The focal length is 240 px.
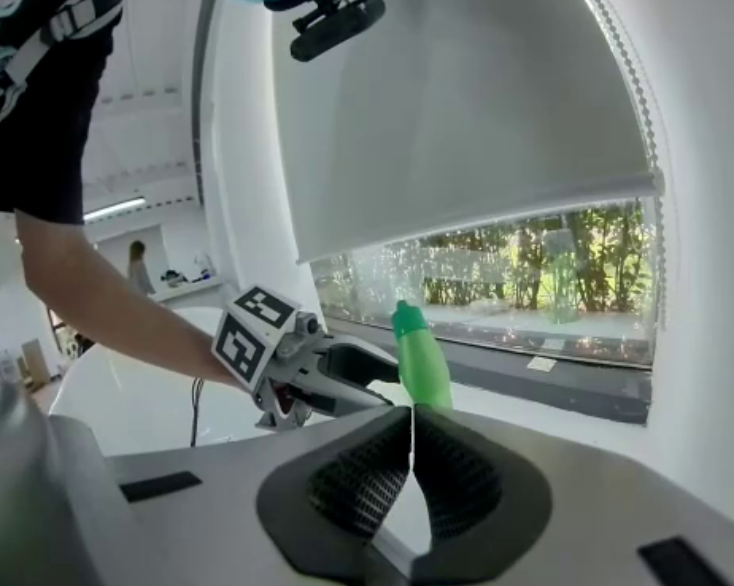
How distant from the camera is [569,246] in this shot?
37.4cm

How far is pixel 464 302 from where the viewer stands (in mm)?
645

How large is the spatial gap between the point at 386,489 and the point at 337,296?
1076 millimetres

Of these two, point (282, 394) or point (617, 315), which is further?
point (617, 315)

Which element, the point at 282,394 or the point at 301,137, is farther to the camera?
the point at 301,137

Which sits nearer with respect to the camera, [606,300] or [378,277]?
[606,300]

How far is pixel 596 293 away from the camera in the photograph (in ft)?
1.128

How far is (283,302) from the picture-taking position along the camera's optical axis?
0.901 feet

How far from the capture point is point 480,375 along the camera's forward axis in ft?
1.327

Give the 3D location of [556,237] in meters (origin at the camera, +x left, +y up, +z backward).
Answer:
(-0.388, 0.116, -0.393)

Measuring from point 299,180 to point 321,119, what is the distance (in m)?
0.200

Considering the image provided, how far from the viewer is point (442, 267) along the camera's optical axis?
0.677 meters

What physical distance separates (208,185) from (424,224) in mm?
2655

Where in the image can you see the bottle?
[418,364]

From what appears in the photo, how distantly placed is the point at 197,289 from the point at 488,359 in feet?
5.498

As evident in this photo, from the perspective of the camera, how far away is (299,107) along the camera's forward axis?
1.687 ft

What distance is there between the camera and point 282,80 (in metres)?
0.573

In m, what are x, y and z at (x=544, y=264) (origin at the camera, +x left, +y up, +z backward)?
(-0.382, 0.061, -0.431)

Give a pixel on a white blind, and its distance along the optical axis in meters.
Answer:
(469, 99), 0.196 meters
